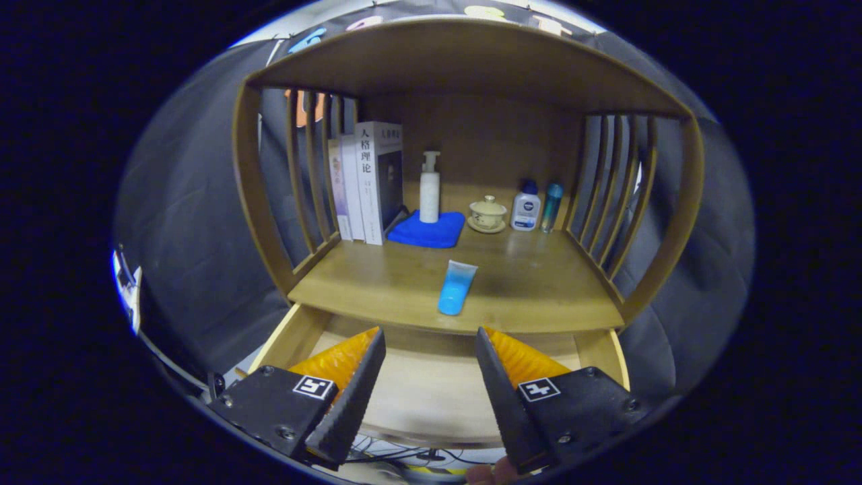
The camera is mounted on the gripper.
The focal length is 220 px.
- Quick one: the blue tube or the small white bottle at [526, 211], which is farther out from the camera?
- The small white bottle
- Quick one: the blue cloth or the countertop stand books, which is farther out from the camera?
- The blue cloth
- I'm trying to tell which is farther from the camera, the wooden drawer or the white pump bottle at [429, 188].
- The white pump bottle
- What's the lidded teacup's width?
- Roughly 0.081 m
